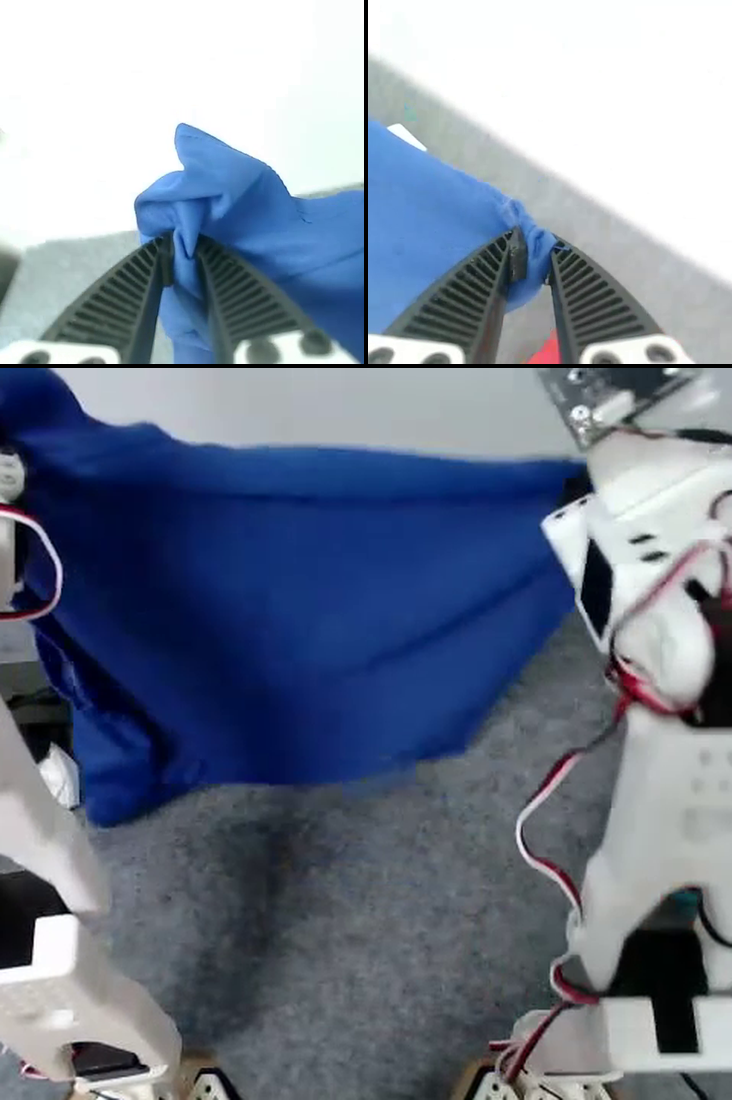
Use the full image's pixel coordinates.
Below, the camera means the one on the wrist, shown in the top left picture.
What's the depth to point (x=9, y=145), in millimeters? roughly 458 millimeters
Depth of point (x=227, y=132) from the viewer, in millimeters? roughly 429 millimeters
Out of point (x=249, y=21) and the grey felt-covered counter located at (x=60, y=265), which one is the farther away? the grey felt-covered counter located at (x=60, y=265)
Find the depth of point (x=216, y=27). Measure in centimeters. roughly 34.4 centimeters
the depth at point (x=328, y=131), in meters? roughly 0.429 meters
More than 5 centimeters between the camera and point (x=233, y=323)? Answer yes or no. yes
